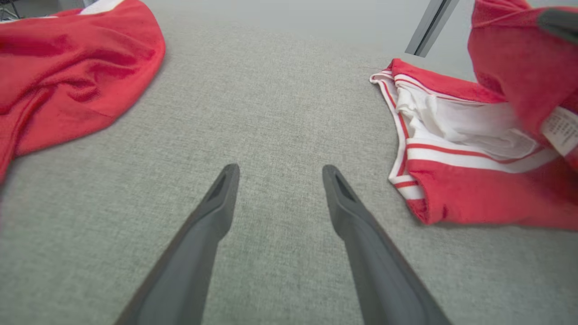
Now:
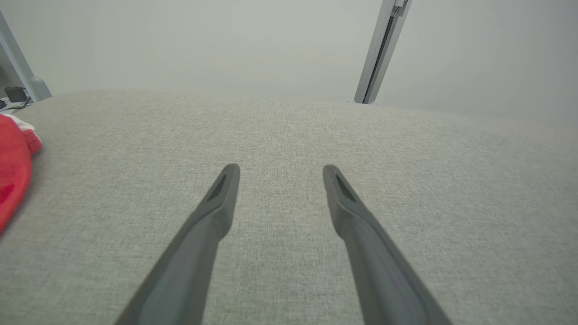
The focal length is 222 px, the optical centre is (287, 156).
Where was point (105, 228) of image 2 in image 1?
[230, 87]
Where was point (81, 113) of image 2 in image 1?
[178, 19]
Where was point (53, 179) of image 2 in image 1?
[178, 55]
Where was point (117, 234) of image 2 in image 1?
[240, 91]
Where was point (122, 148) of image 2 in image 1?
[224, 45]
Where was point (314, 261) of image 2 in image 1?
[382, 129]
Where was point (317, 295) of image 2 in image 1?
[384, 145]
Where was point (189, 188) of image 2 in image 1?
[285, 76]
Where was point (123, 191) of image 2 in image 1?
[235, 69]
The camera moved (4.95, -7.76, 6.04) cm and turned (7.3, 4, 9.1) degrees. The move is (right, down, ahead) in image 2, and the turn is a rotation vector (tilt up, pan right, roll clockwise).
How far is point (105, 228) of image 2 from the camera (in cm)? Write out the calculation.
In image 1: (230, 87)
Lens distortion: small
With the camera's turn undone = (230, 87) rotated by (-7.3, -4, -9.1) degrees = (207, 127)
Disparity in x = 207 − 105 = 102 px
Pixels from centre = 207 − 287 = -80 px
Depth = (focal length × move right − pixels from centre × move ahead) / disparity = (222 × 4.95 − (-80) × 6.04) / 102 = (1098.9 − (-483.2)) / 102 = 1582.1 / 102 = 15.5 cm
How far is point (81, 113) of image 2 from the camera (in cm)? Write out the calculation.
In image 1: (178, 19)
Lens distortion: too large to triangulate
Depth ≈ 27.2 cm
